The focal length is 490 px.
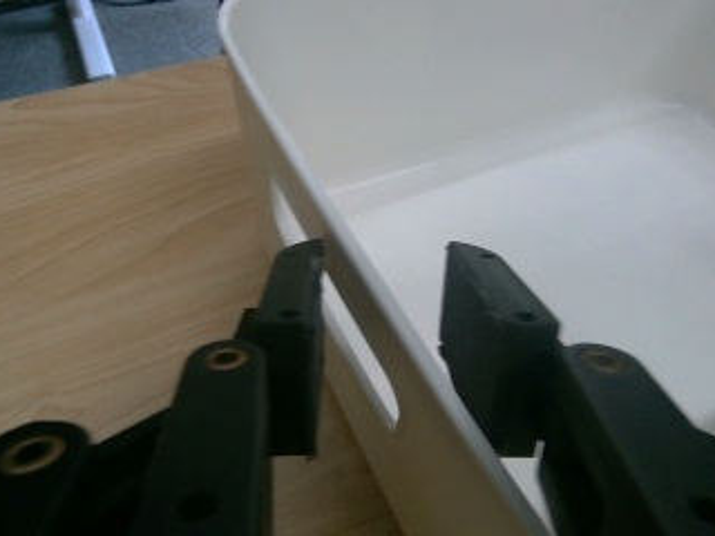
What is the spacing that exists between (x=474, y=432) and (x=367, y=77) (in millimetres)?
160

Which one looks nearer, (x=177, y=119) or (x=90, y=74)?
(x=177, y=119)

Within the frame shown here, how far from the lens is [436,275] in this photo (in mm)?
203

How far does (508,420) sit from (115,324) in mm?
152

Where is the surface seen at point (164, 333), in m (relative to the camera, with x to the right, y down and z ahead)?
(-0.072, 0.024, 0.177)

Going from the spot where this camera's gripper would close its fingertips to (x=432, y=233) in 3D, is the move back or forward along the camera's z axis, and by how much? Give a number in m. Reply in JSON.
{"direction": "forward", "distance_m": 0.102}

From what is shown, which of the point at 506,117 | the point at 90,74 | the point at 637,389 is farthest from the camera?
the point at 90,74

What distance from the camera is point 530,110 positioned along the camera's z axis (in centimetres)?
24.9

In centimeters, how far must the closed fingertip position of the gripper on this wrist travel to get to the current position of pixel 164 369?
9.6

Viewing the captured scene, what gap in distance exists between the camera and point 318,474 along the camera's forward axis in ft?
0.498

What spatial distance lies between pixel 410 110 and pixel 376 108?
0.018 m

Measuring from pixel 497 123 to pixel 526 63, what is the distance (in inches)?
1.18

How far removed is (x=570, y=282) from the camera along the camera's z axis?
207mm

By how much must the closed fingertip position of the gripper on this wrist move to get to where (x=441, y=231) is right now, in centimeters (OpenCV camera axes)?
(3.2, -2.4, 10.4)

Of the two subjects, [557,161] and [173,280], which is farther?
[557,161]

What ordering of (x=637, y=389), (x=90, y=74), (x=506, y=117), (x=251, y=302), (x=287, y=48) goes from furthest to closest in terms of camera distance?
1. (x=90, y=74)
2. (x=506, y=117)
3. (x=251, y=302)
4. (x=287, y=48)
5. (x=637, y=389)

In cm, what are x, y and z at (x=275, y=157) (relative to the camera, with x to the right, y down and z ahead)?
(-1.9, -2.6, 11.3)

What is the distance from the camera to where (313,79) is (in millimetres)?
181

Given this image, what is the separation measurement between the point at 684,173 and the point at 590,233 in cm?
7.5

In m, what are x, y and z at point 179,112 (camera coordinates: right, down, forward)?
(-0.096, -0.083, 0.256)

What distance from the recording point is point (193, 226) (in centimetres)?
21.0

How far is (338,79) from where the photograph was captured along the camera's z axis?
0.187m

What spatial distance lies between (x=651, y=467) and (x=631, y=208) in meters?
0.214

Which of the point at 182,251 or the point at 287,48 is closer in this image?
the point at 287,48

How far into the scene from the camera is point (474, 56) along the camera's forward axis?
0.212m

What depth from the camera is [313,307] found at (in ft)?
0.260

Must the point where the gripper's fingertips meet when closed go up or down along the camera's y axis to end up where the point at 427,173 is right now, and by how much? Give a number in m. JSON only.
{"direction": "up", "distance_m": 0.054}
